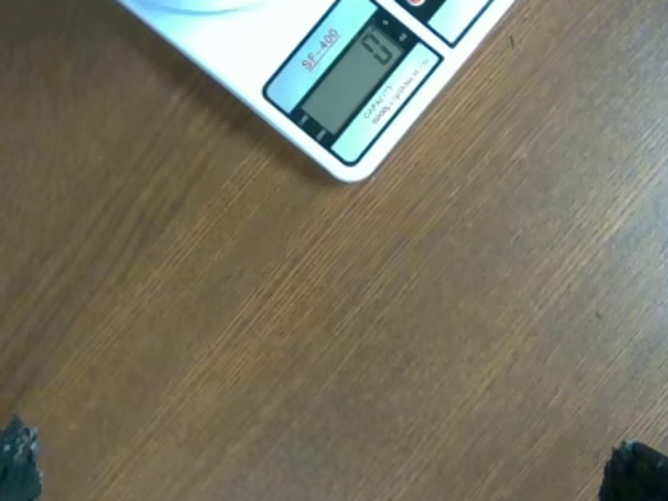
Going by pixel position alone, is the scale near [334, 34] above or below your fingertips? above
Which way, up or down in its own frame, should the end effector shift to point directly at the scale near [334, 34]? up
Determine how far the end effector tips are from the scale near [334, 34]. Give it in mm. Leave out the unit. 232
